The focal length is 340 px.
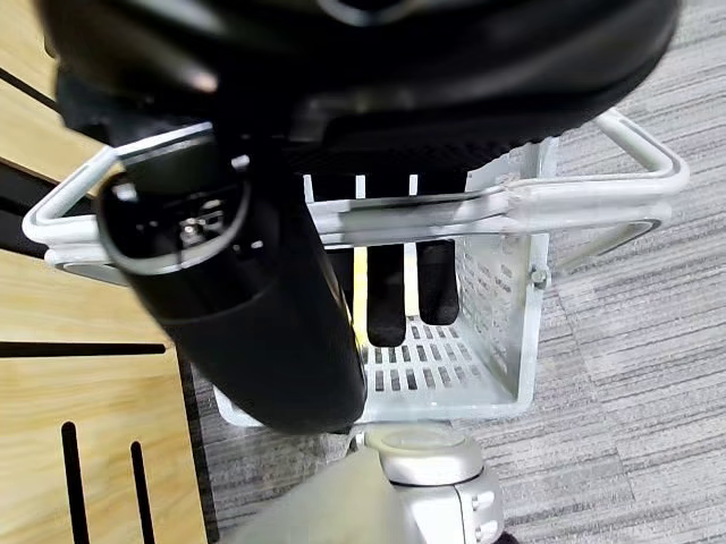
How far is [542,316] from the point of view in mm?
601

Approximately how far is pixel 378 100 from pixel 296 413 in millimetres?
73

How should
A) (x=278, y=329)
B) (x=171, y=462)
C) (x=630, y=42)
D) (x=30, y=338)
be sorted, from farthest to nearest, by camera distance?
(x=171, y=462), (x=30, y=338), (x=278, y=329), (x=630, y=42)

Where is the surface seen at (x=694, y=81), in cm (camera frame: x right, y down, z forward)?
(60.7, -36.7, 60.8)

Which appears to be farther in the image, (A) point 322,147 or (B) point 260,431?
(B) point 260,431

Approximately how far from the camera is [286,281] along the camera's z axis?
60 millimetres

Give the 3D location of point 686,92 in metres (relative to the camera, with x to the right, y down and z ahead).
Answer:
(0.590, -0.345, 0.608)

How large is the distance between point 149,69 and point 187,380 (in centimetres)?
72.1

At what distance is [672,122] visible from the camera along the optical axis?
1.988 feet

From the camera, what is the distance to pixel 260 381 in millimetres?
74

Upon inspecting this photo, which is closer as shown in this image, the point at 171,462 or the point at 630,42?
the point at 630,42

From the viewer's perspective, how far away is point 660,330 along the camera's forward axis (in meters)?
0.560

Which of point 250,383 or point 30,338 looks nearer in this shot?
point 250,383

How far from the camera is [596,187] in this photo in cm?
9.7

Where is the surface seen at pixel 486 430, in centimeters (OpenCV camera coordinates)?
(21.4, 25.1, 58.6)

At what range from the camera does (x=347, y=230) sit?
102 millimetres

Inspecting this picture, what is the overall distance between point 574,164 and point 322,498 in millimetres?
706

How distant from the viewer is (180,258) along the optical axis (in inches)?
2.04

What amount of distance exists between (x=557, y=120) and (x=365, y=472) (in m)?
0.171

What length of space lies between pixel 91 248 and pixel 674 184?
0.621ft

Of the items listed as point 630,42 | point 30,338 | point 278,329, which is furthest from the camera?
point 30,338

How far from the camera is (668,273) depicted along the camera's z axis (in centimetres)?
57.2
